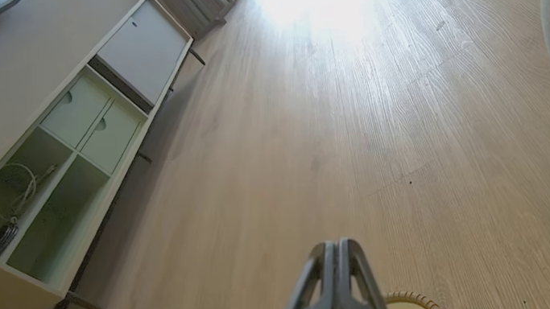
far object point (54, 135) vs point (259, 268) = point (54, 135)
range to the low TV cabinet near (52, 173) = 1.55 metres
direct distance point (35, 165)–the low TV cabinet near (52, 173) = 0.10 metres
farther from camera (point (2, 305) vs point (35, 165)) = point (35, 165)
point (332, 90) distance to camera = 1.27 metres
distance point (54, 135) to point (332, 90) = 1.01 metres
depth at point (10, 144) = 1.39 metres
